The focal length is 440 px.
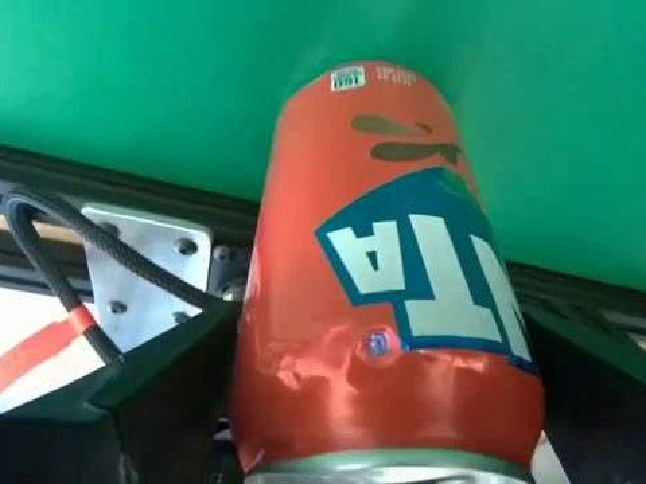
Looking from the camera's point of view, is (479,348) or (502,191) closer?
(479,348)

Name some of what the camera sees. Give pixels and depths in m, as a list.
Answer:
- orange can (378, 288): 0.077 m

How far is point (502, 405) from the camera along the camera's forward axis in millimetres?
69

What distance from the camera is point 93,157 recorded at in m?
0.169

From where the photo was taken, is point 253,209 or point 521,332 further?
point 253,209

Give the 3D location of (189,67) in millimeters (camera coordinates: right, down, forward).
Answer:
(-44, -57, 145)

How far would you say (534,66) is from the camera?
142mm

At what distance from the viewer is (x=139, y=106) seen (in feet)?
0.508

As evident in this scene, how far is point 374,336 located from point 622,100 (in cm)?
14.0

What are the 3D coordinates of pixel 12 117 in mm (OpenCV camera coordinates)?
(-112, -45, 159)

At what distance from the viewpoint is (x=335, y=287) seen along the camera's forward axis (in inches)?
3.11

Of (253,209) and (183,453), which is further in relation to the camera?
(253,209)

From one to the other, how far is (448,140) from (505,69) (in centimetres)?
5.0

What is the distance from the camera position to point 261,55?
141mm

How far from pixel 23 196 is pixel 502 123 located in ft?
0.568

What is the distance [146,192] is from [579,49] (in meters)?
0.160

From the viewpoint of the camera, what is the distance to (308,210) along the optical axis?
95 millimetres

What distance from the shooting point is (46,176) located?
16.4 centimetres
